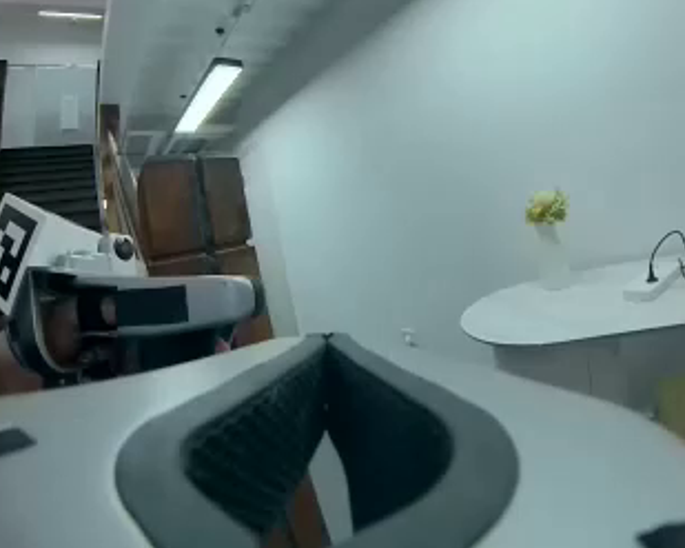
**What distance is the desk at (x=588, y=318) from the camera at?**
Roughly 32.4 in.

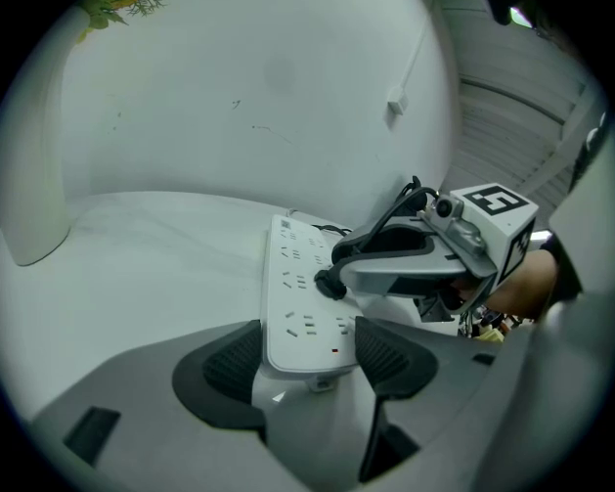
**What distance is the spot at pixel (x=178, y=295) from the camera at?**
Roughly 4.1 in.

